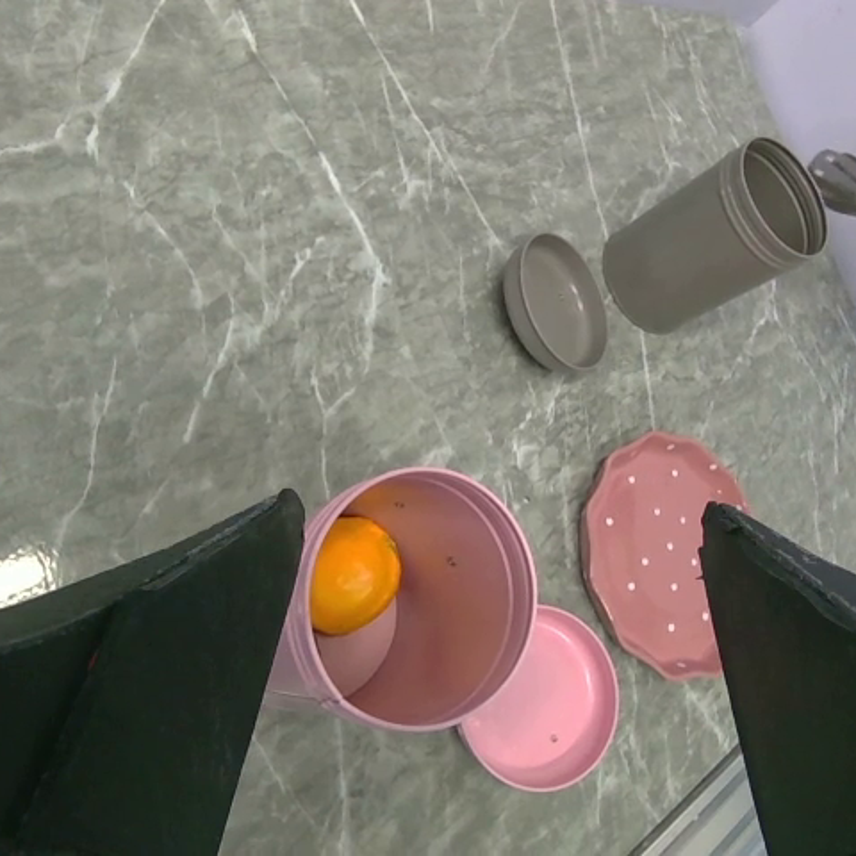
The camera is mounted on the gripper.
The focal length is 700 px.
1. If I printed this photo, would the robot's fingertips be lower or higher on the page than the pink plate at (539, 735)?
higher
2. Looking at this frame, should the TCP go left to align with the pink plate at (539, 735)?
no
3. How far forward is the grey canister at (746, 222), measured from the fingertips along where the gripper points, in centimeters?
approx. 36.2 cm
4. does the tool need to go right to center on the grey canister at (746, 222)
yes
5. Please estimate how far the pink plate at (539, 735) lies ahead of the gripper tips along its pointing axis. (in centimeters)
approx. 5.4 cm
